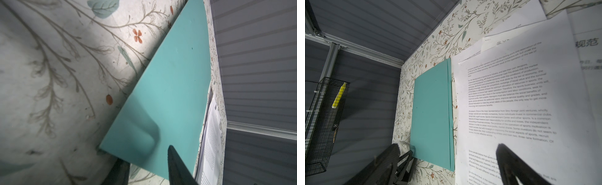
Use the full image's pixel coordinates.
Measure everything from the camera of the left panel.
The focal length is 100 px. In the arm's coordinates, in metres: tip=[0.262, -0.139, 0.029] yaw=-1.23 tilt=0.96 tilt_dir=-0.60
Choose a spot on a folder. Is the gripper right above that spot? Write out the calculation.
Folder: pixel (173, 80)
Where the gripper would land: (134, 147)
Offset right in the picture ~ 0.058 m
Offset up in the picture ~ 0.068 m
Picture right, in the arm's axes = (cos(yaw), sin(yaw)) = (cos(-1.23), sin(-1.23)) = (0.334, -0.942)
Picture up, in the arm's axes = (-sin(yaw), cos(yaw)) = (0.942, 0.334)
Move = offset right * picture right + offset up * picture up = 0.058 * (0.334, -0.942) + 0.068 * (0.942, 0.334) = (0.083, -0.032) m
Target = tip + move = (0.262, -0.139) + (0.083, -0.032) = (0.345, -0.171) m
Distance to move = sqrt(0.083**2 + (-0.032)**2) = 0.089 m
Lined up (within 0.02 m)? 0.089 >= 0.02, so no
